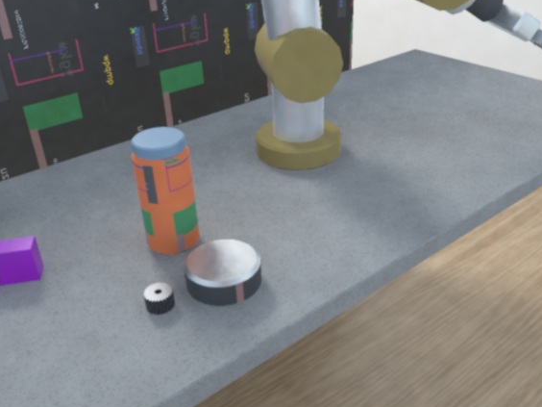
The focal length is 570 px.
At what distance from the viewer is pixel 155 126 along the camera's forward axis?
128.1 centimetres

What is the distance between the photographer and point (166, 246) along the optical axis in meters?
0.687

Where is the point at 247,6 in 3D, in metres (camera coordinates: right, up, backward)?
(-0.055, 0.455, -1.312)

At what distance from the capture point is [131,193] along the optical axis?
2.737 ft

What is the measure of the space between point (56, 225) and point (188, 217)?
210 millimetres

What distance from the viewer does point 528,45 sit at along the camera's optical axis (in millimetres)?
2507

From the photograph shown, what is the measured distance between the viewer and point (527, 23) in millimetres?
824

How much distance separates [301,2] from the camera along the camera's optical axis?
0.772 metres

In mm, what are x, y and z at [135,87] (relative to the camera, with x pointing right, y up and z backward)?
(-290, 248, -1212)

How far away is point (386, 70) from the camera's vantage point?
4.151 ft

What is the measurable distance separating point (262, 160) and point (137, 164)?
11.58 inches

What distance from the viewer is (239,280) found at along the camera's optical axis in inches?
23.63

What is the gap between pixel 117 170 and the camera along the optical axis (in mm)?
899

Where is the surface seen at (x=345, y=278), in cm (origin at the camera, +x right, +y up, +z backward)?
(8.5, -8.5, -64.7)

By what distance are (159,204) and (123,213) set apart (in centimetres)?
15.3
